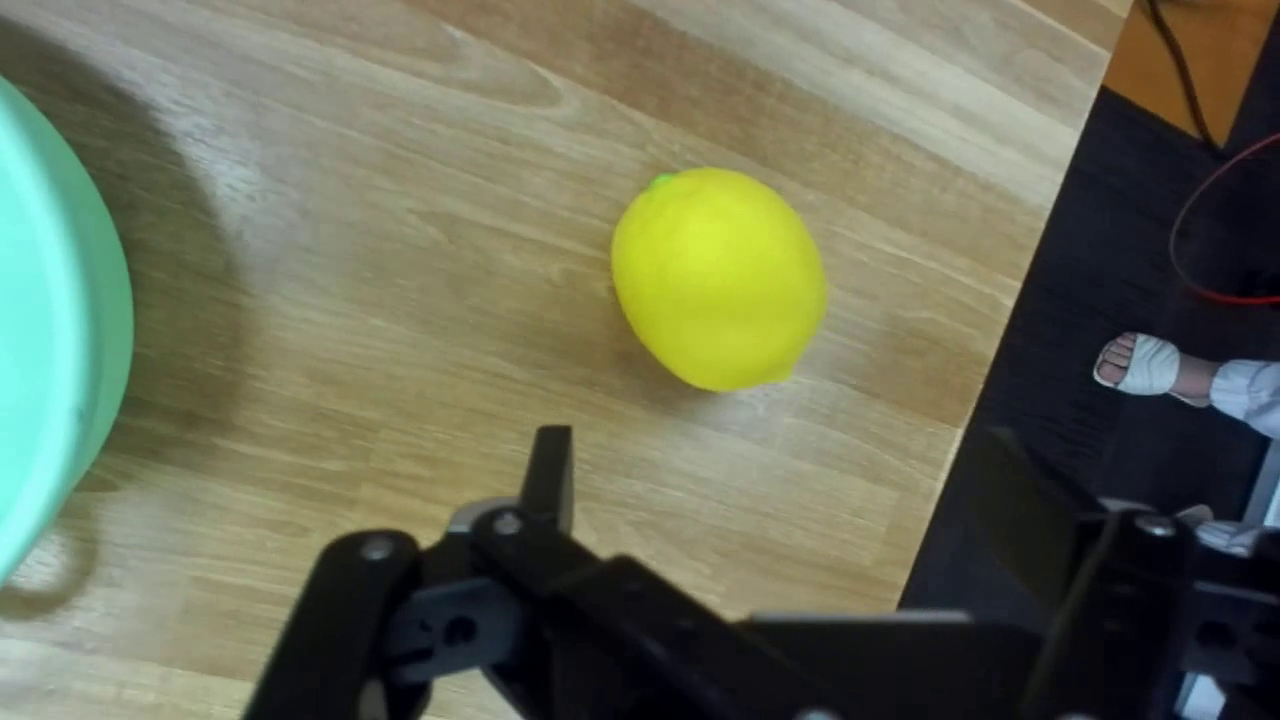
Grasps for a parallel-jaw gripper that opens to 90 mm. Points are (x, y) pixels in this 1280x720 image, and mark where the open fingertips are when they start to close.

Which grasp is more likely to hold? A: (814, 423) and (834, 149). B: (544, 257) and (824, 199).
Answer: B

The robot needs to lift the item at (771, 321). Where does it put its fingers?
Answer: [[694, 420], [717, 134]]

